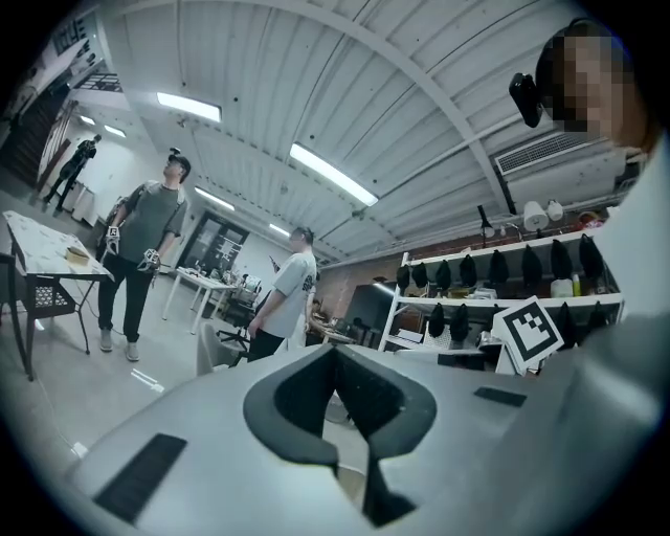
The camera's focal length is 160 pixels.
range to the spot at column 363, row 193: 1.84 m
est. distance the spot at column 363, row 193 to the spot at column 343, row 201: 0.88 m
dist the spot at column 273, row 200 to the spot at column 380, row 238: 2.59 m
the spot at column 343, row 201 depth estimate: 2.66 m
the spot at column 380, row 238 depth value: 3.26 m
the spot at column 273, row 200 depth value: 3.43 m
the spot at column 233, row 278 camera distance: 3.74 m
